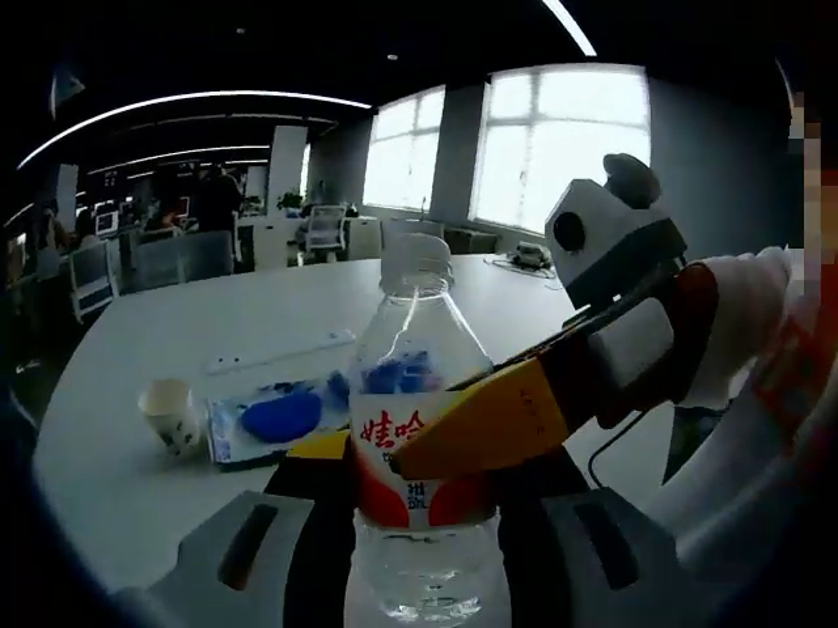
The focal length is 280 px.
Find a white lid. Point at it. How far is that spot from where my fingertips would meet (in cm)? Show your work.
Where the fingertips would meet: at (421, 417), depth ~ 12.4 cm
White lid: at (414, 254), depth ~ 10.6 cm
Forward = object depth - fingertip depth = 10.6 - 12.4 = -1.8 cm
Right of the fingertips ~ -0.2 cm
Down from the fingertips ~ -7.2 cm
Total distance = sqrt(forward**2 + right**2 + down**2) = sqrt((-1.8)**2 + (-0.2)**2 + (-7.2)**2) = 7.4 cm
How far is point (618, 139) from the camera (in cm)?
150.4
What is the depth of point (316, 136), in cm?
517.8
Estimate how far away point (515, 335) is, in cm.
62.6
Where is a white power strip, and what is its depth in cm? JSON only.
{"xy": [312, 343], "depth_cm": 48.7}
